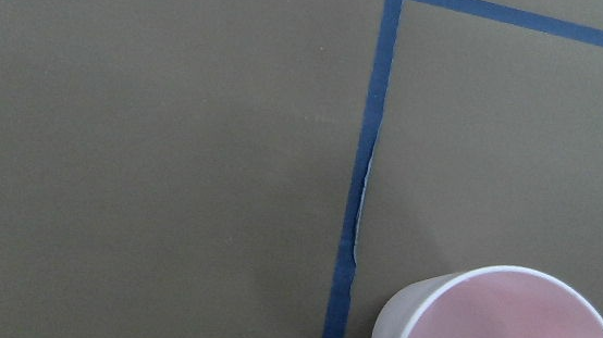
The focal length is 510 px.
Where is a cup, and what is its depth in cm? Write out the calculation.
Position in the image: (501, 324)
Opposite edges: (378, 316), (601, 316)
Size in pixels = 601 - 378 = 223 px
Physical size: about 9.0 cm
Distance from the camera = focal length * physical size / size in pixels = 510 * 9.0 / 223 = 20.6 cm
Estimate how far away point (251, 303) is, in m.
0.23
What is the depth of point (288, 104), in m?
0.25
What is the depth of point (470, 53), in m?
0.27
